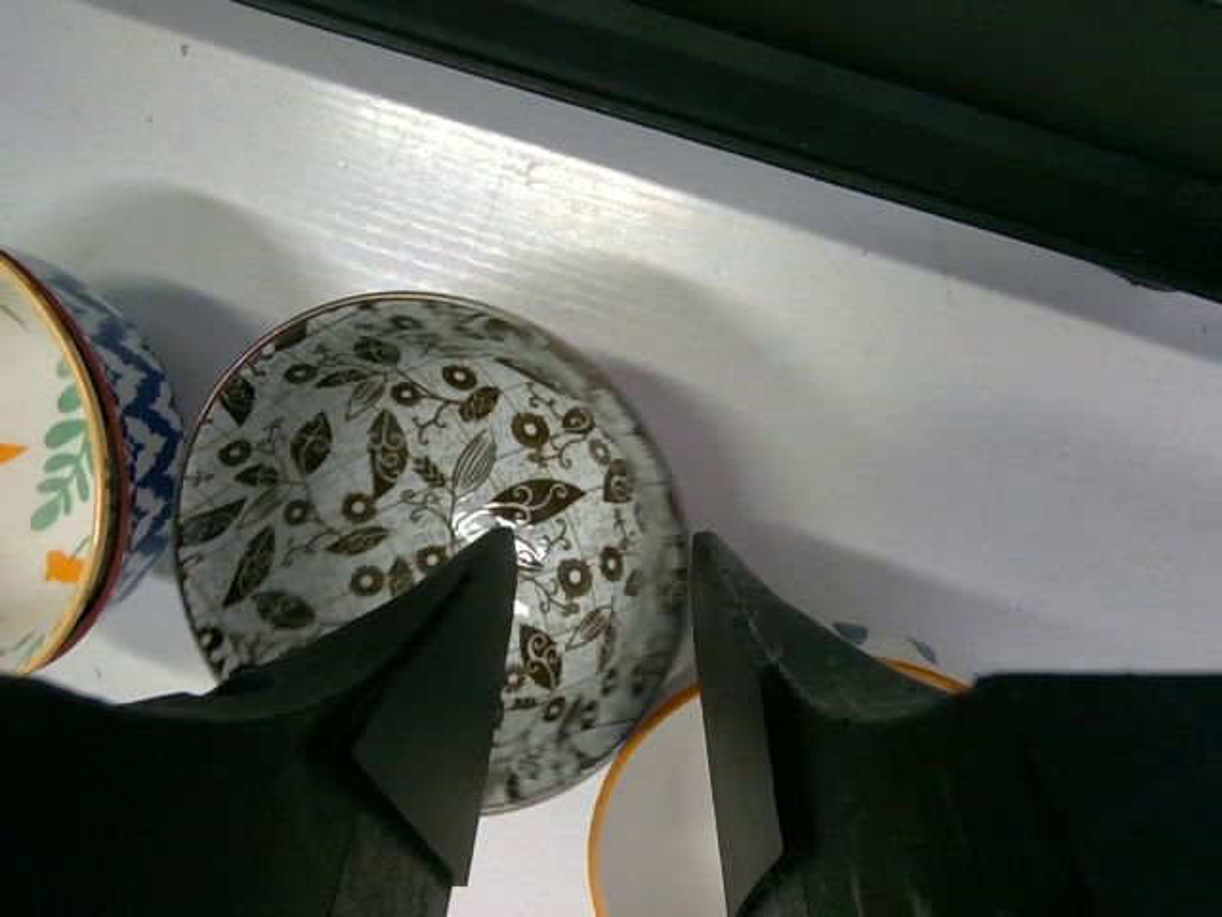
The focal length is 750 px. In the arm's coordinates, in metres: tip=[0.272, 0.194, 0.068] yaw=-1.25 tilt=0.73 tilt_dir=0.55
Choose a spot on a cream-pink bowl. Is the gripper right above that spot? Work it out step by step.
Cream-pink bowl: at (659, 841)
Going straight down, the gripper lands at: (645, 496)
Error right in the image ≈ 0.006 m
Error up in the image ≈ -0.087 m
Image right, in the arm's axes = (cos(yaw), sin(yaw)) = (cos(-1.25), sin(-1.25)) = (0.315, -0.949)
Image up, in the arm's axes = (-sin(yaw), cos(yaw)) = (0.949, 0.315)
Move = error right * image right + error up * image up = 0.006 * (0.315, -0.949) + (-0.087) * (0.949, 0.315) = (-0.081, -0.033) m
Goal = tip + move = (0.272, 0.194) + (-0.081, -0.033) = (0.191, 0.161) m
Distance to move = sqrt((-0.081)^2 + (-0.033)^2) = 0.087 m
Lined up (within 0.02 m)? 0.087 >= 0.02, so no
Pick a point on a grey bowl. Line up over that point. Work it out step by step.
Grey bowl: at (382, 478)
Going straight down, the gripper lands at: (645, 496)
Error right in the image ≈ -0.071 m
Error up in the image ≈ 0.003 m
Image right, in the arm's axes = (cos(yaw), sin(yaw)) = (cos(-1.25), sin(-1.25)) = (0.315, -0.949)
Image up, in the arm's axes = (-sin(yaw), cos(yaw)) = (0.949, 0.315)
Move = error right * image right + error up * image up = -0.071 * (0.315, -0.949) + 0.003 * (0.949, 0.315) = (-0.020, 0.068) m
Goal = tip + move = (0.272, 0.194) + (-0.020, 0.068) = (0.252, 0.262) m
Distance to move = sqrt((-0.020)^2 + 0.068^2) = 0.071 m
Lined up before moving (within 0.02 m)? 0.071 >= 0.02, so no
